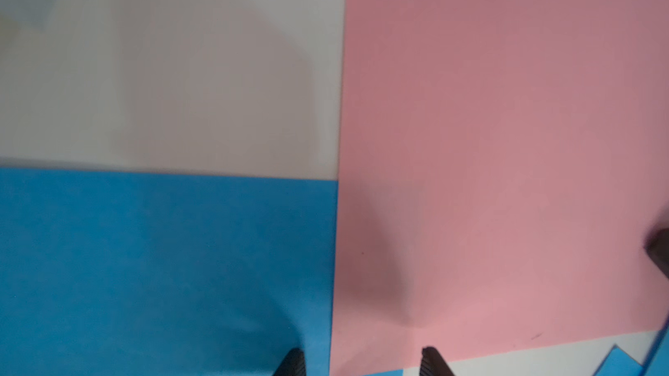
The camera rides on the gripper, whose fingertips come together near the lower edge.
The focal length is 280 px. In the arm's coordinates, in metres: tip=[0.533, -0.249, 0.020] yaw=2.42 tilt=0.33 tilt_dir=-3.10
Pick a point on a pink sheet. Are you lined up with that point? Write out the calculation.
Pink sheet: at (546, 97)
Spot straight below the gripper: (362, 350)
Error right in the image ≈ 0.061 m
Error up in the image ≈ 0.082 m
Image right, in the arm's axes = (cos(yaw), sin(yaw)) = (cos(2.42), sin(2.42)) = (-0.751, 0.661)
Image up, in the arm's axes = (-sin(yaw), cos(yaw)) = (-0.661, -0.751)
Move = error right · image right + error up · image up = 0.061 · (-0.751, 0.661) + 0.082 · (-0.661, -0.751) = (-0.100, -0.021) m
New position = tip + move = (0.533, -0.249) + (-0.100, -0.021) = (0.433, -0.270) m
Distance to move = √((-0.100)² + (-0.021)²) = 0.102 m
Lined up (within 0.02 m)? 0.102 ≥ 0.02, so no
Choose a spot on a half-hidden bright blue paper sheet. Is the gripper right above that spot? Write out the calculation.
Half-hidden bright blue paper sheet: at (156, 285)
Spot straight below the gripper: (362, 350)
Error right in the image ≈ -0.060 m
Error up in the image ≈ 0.033 m
Image right, in the arm's axes = (cos(yaw), sin(yaw)) = (cos(2.42), sin(2.42)) = (-0.751, 0.661)
Image up, in the arm's axes = (-sin(yaw), cos(yaw)) = (-0.661, -0.751)
Move = error right · image right + error up · image up = -0.060 · (-0.751, 0.661) + 0.033 · (-0.661, -0.751) = (0.023, -0.064) m
New position = tip + move = (0.533, -0.249) + (0.023, -0.064) = (0.556, -0.313) m
Distance to move = √(0.023² + (-0.064)²) = 0.068 m
Lined up (within 0.02 m)? 0.068 ≥ 0.02, so no
